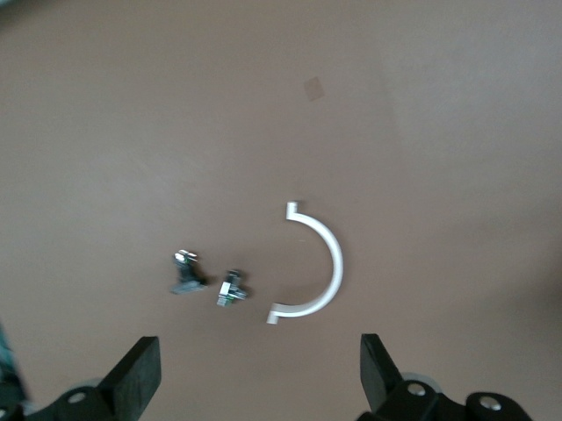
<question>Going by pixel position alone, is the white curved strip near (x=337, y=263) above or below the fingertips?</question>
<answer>Above</answer>
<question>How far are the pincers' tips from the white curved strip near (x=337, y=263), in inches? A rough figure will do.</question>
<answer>Approximately 14 in</answer>
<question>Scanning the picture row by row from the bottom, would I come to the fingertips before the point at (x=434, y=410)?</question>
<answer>No</answer>
